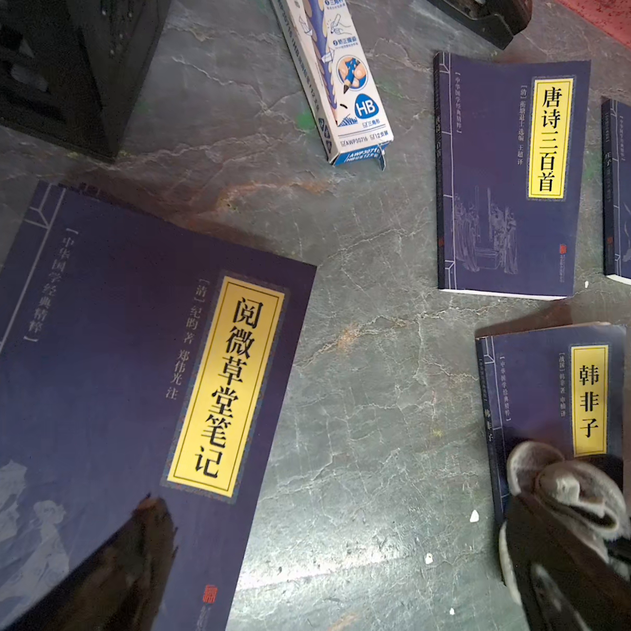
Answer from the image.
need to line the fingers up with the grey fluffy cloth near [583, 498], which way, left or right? right
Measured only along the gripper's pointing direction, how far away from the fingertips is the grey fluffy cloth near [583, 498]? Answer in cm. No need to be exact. 11
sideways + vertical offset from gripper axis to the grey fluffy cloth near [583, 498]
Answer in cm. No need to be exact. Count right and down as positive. 17, 14
